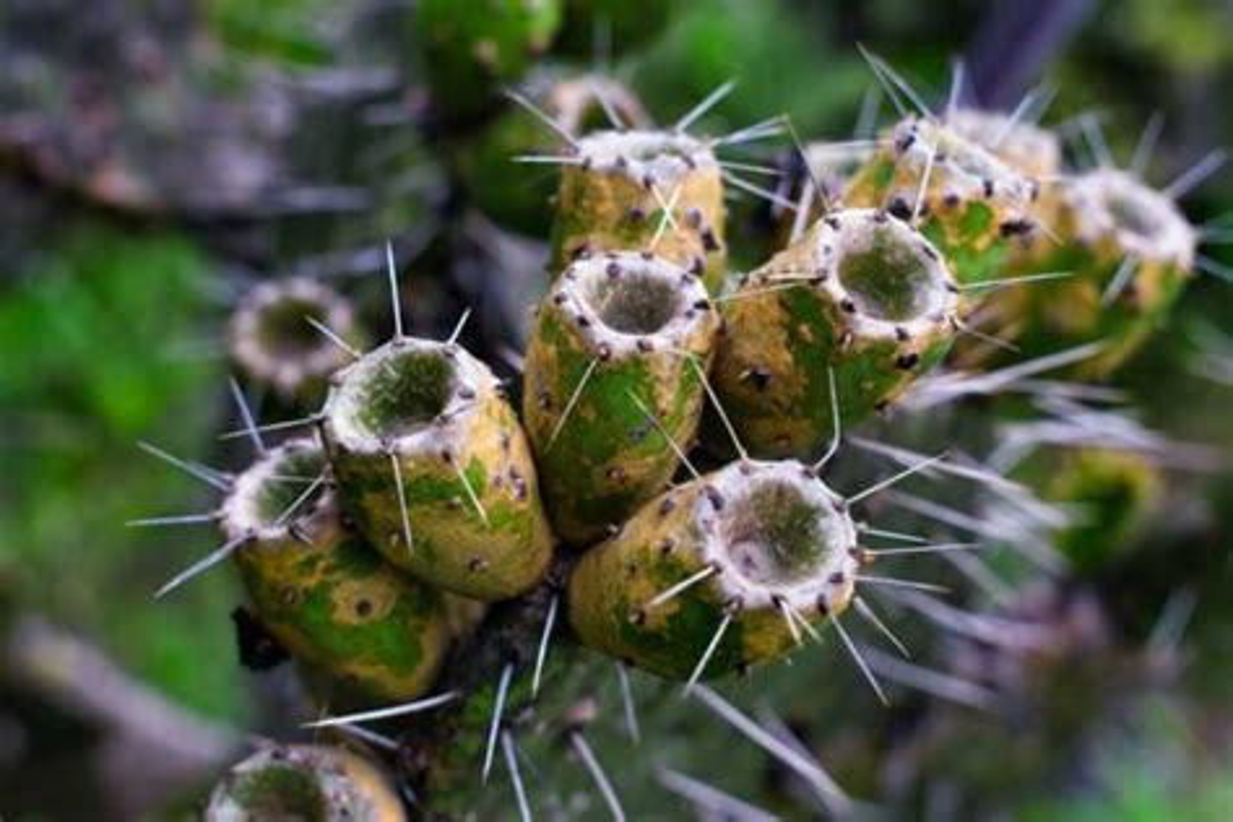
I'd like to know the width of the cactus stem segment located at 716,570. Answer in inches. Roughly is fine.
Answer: 1 inch.
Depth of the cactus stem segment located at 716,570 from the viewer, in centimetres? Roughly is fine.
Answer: 36 centimetres.
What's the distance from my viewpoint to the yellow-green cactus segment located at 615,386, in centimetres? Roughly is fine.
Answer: 37 centimetres.
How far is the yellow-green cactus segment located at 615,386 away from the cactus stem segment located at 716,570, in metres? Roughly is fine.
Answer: 0.03 metres.
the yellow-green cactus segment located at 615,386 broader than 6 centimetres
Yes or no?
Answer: No.
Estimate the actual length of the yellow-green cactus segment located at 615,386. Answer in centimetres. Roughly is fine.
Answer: 4 centimetres.
